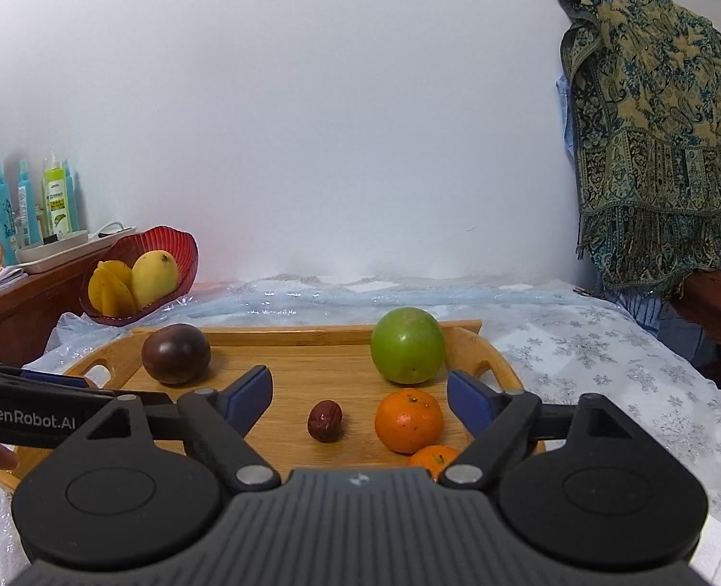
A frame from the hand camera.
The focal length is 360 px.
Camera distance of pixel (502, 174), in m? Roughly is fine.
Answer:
0.61 meters
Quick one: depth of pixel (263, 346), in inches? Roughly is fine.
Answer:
14 inches
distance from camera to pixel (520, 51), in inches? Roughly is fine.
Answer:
20 inches
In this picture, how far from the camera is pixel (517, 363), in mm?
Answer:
304 millimeters
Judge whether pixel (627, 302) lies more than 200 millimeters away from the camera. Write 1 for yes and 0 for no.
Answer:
1
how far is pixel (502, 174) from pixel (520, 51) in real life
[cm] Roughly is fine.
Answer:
26 centimeters
